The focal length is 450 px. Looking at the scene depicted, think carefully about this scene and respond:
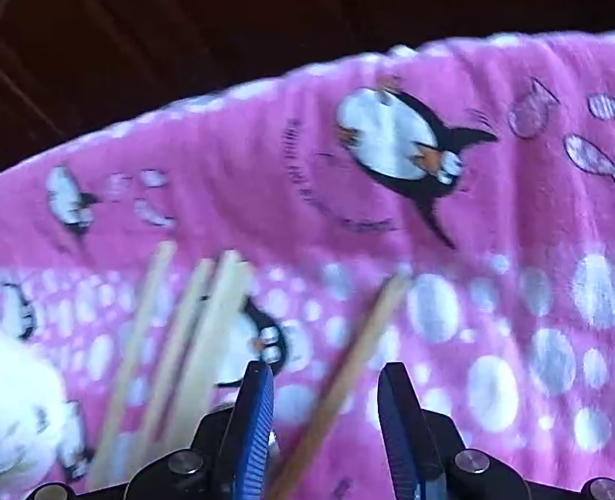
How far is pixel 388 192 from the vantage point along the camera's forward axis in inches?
6.21

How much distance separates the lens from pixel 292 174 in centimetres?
17.1

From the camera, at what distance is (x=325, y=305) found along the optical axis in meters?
0.175

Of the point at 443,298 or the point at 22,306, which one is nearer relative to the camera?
the point at 443,298

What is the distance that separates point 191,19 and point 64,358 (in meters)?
0.686

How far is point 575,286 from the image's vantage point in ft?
0.427

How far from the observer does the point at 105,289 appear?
9.17 inches

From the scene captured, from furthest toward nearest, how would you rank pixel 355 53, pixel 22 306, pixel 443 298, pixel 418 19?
pixel 355 53, pixel 418 19, pixel 22 306, pixel 443 298

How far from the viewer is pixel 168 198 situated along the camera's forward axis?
0.203 meters

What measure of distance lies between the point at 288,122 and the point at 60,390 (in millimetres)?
194

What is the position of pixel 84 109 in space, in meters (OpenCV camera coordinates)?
(-0.510, -0.324, 0.905)

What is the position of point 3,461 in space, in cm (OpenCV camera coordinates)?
(-15.7, 10.7, 17.4)

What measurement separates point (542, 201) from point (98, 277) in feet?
0.734

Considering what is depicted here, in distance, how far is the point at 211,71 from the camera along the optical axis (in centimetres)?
82.5

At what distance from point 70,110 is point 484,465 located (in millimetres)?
1082

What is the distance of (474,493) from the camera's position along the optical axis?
68 mm

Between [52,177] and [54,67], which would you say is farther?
[54,67]

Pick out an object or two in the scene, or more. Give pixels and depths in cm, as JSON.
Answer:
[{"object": "brown chopstick", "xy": [348, 373], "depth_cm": 15.9}]
